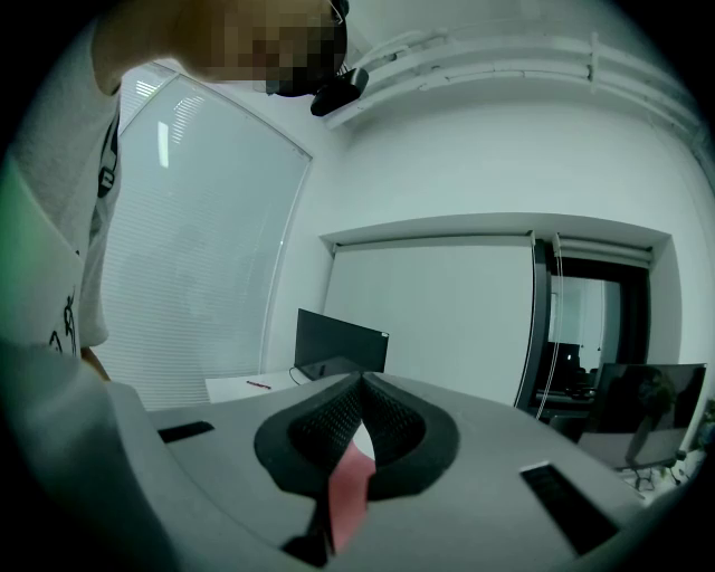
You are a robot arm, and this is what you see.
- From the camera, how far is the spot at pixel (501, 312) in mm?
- Maybe 656 mm.
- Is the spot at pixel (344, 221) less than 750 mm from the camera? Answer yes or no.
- No
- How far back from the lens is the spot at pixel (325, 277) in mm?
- Around 1465 mm.
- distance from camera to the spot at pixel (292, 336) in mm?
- Close to 1238 mm.
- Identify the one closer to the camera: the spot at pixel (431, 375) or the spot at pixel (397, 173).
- Pretty sure it's the spot at pixel (431, 375).
